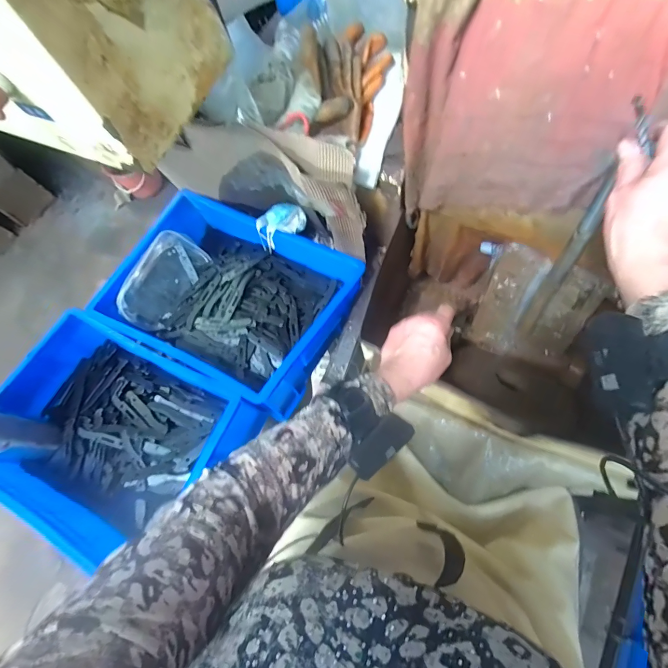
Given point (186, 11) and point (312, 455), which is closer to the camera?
point (312, 455)

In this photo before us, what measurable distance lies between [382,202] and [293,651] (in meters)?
0.575

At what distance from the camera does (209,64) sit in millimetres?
436

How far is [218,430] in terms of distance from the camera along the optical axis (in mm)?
557

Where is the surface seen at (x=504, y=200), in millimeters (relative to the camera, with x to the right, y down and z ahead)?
(218, -168, 450)

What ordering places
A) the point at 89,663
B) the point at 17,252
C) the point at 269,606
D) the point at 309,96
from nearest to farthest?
the point at 89,663 < the point at 269,606 < the point at 309,96 < the point at 17,252

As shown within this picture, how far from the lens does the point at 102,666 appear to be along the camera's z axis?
7.03 inches

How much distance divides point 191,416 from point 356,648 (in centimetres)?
56.1

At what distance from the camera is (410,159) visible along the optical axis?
52.6 cm

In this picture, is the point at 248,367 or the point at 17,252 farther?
the point at 17,252

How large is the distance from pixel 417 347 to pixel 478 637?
0.271m

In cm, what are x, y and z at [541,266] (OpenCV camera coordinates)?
(29.5, -9.5, 49.4)

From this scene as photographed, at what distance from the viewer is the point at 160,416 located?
0.696 metres

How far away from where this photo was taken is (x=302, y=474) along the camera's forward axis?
0.327 meters

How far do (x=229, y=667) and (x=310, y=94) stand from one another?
61.0 centimetres

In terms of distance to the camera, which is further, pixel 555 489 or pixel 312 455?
pixel 555 489

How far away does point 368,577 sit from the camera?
0.775ft

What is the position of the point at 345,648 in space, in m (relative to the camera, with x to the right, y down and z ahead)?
(0.007, 0.175, 0.197)

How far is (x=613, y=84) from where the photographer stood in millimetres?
352

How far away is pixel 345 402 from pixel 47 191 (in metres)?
2.104

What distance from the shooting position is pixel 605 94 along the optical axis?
1.166 ft

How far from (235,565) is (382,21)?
0.742 m

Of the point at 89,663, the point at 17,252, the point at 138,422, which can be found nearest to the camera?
the point at 89,663
